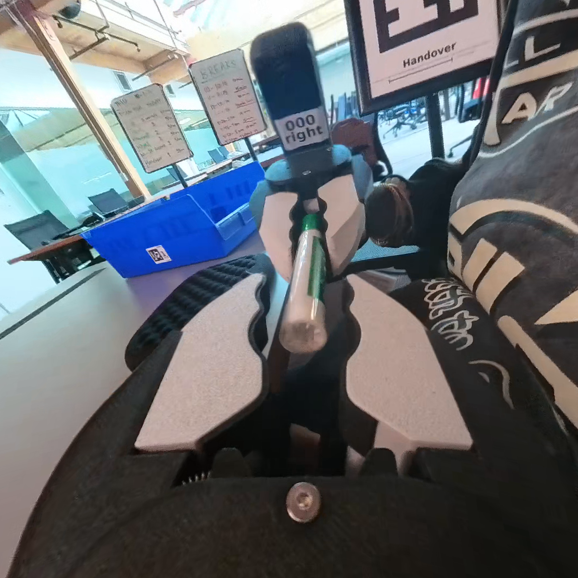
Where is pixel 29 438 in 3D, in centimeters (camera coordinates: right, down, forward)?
(-20.2, 11.9, 24.0)

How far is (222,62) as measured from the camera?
133.3cm

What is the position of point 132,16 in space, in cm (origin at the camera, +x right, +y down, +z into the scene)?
(-248.1, -439.0, 511.1)

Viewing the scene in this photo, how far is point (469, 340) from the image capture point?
15.4 centimetres

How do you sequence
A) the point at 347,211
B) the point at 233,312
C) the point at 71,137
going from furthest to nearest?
the point at 71,137, the point at 347,211, the point at 233,312

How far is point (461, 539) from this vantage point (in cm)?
4.2

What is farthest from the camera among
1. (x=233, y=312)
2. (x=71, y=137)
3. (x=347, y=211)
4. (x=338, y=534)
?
(x=71, y=137)

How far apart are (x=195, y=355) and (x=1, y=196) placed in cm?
642.7

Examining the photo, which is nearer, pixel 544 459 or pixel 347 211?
pixel 544 459

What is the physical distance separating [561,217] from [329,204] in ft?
0.40

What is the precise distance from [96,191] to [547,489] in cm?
639.7

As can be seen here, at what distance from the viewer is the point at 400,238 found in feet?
0.96

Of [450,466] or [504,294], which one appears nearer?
[450,466]

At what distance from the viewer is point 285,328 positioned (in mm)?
110

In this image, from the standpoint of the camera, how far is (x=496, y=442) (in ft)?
0.19

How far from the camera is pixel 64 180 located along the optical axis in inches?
199.57

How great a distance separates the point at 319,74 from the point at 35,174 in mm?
6251

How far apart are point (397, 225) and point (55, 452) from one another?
0.33 metres

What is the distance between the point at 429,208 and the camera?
0.922ft

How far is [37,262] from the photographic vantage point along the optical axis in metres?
4.83

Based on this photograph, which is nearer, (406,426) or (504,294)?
(406,426)

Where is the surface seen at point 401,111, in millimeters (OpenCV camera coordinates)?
(1824, -2809, 4682)

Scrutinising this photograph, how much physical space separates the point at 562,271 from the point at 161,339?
0.27 metres
